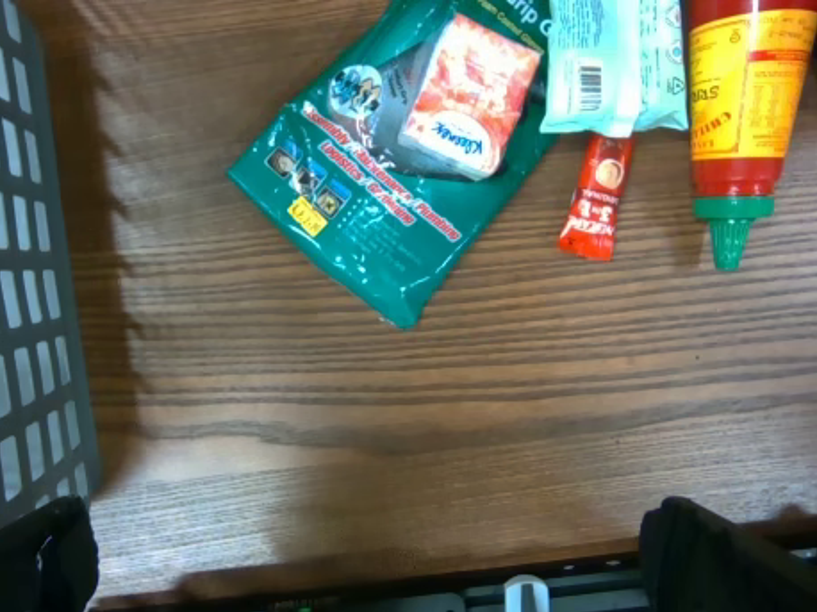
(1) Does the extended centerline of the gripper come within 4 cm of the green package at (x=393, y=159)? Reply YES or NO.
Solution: YES.
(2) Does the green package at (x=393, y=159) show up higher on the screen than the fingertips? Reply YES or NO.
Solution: YES.
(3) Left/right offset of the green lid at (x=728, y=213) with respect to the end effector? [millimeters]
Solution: Right: 198 mm.
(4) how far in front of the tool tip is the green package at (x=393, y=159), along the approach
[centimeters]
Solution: 26.3 cm.
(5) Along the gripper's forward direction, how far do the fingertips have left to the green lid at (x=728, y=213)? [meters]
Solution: 0.247 m.
